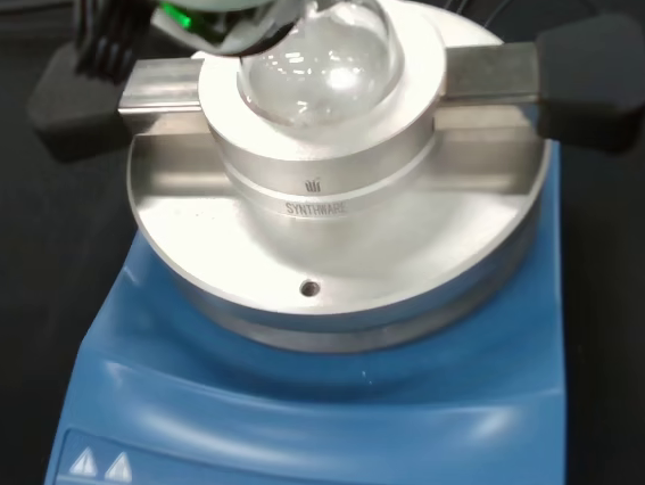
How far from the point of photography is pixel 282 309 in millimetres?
211

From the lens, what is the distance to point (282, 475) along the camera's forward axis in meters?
0.215

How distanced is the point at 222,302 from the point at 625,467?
0.514 ft

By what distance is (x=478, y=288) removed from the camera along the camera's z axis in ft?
0.747

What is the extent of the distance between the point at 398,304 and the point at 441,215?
3.4 centimetres

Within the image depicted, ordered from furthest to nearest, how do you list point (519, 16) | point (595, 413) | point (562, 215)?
point (519, 16) → point (562, 215) → point (595, 413)

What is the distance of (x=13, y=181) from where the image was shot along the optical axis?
368mm

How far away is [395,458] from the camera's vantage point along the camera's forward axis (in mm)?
214

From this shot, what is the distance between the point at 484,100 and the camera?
21.7 cm

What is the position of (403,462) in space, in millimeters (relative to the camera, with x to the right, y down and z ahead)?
(25, 67, 213)

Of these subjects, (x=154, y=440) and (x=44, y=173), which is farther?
(x=44, y=173)

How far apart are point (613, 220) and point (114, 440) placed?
9.01 inches

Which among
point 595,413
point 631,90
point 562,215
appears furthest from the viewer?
point 562,215

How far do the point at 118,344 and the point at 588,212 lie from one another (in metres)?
0.212

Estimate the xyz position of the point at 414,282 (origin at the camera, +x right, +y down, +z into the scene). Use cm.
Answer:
(2.8, 1.2, 21.1)

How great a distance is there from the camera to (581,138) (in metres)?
0.214

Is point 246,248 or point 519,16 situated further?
point 519,16

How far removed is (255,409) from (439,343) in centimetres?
6.4

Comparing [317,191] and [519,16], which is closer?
[317,191]

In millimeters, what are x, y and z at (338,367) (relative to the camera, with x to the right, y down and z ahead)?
(5, 41, 231)

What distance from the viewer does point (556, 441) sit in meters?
0.209

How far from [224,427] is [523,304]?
4.22 inches

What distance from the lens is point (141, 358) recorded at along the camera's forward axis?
0.783 feet
